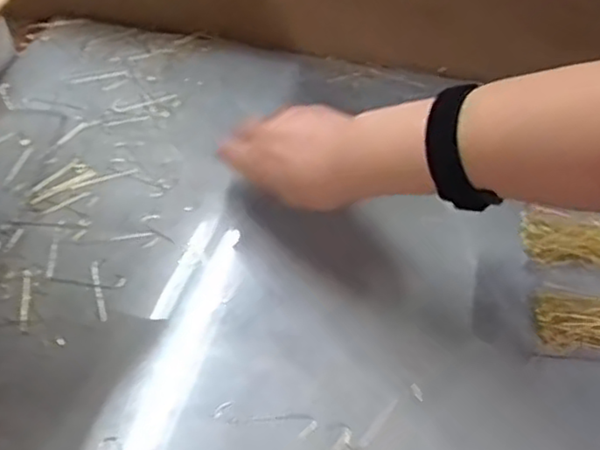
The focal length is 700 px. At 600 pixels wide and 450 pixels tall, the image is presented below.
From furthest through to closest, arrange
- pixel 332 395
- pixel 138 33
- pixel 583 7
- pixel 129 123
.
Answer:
pixel 138 33
pixel 129 123
pixel 583 7
pixel 332 395

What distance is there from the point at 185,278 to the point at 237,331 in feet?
0.21

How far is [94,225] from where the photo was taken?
0.57 metres

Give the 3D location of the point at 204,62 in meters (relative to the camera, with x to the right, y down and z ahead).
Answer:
(-0.096, -0.163, 0.713)

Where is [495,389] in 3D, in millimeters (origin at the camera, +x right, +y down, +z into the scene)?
(131, 110, 459)

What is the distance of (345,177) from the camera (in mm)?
458

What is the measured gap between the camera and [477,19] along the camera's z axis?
640 mm

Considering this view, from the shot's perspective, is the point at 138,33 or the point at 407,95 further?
the point at 138,33

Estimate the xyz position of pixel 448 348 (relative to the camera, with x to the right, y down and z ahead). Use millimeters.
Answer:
(104, 87, 484)

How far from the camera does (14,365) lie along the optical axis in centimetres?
48.1

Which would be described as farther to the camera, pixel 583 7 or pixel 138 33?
pixel 138 33

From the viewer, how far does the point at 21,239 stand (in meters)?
0.56

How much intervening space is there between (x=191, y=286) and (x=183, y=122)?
19.7cm

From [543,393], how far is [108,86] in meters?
0.49

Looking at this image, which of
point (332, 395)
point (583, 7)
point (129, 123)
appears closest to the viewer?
point (332, 395)

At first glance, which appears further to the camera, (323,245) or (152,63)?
(152,63)

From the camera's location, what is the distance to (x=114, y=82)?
2.299 ft

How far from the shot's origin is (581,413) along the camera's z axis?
44.5 cm

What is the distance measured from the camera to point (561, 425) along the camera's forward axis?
1.445 feet

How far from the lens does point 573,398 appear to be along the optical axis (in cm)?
45.0

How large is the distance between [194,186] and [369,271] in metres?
0.17

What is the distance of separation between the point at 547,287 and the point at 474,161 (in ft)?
0.52

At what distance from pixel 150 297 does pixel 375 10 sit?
1.145 feet
